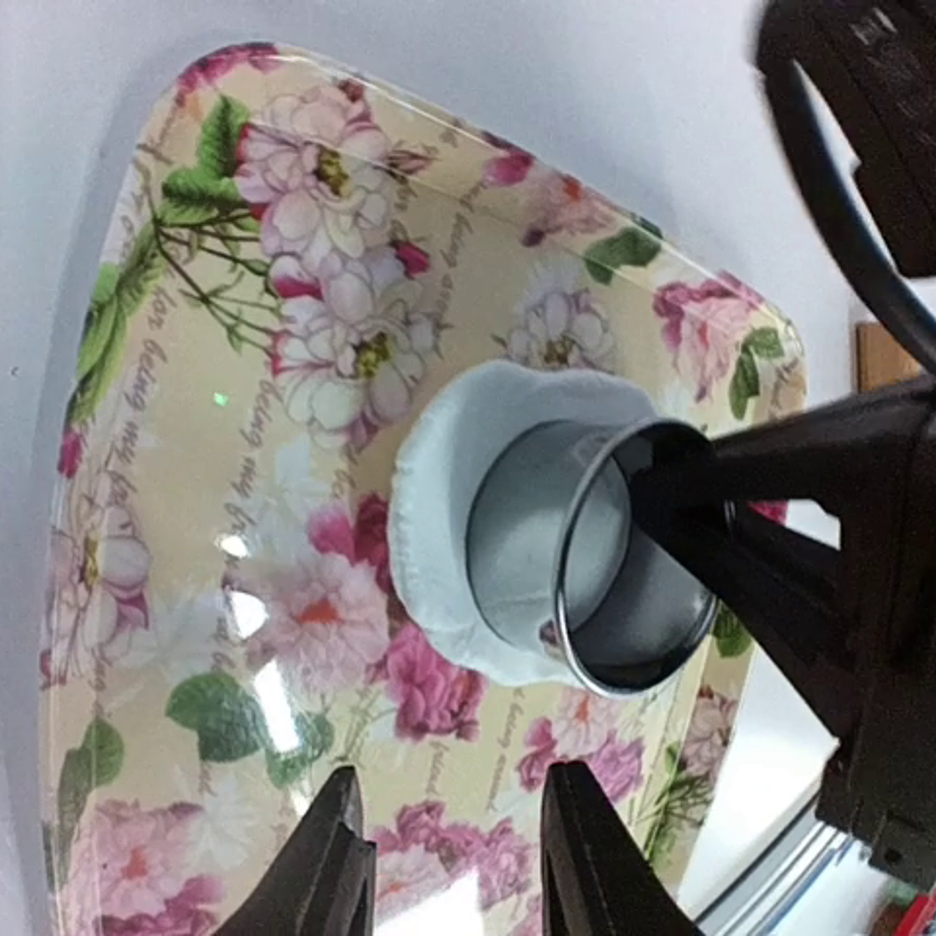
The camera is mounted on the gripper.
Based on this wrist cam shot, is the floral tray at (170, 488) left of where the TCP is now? Yes.
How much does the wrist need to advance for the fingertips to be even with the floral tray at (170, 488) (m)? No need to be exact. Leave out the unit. 0.04
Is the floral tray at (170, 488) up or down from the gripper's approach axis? up
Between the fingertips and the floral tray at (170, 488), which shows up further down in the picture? The fingertips.
